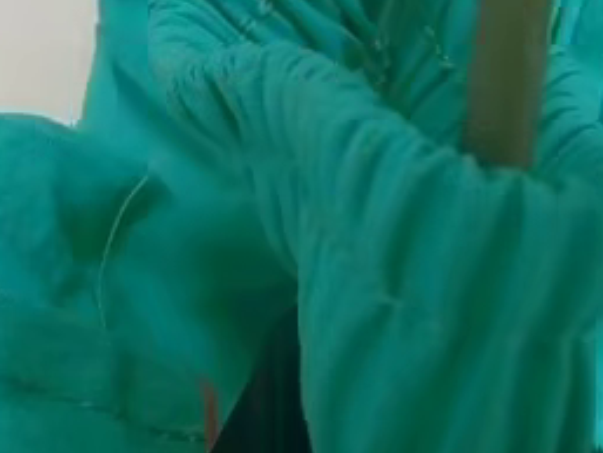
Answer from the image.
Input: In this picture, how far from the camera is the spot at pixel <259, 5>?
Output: 8.5 cm
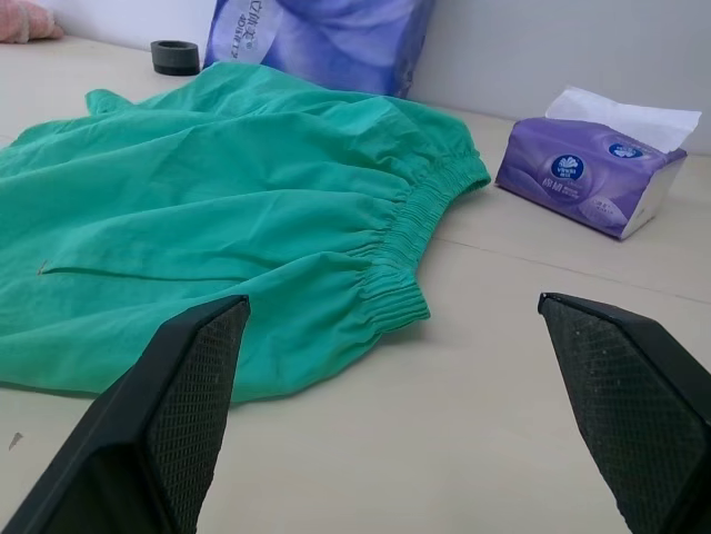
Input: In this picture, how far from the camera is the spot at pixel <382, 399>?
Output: 18.4 cm
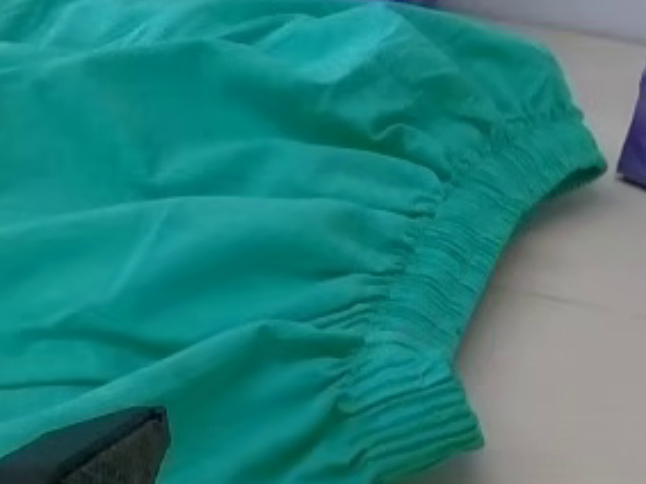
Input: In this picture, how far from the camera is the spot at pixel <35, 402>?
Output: 22.7 cm
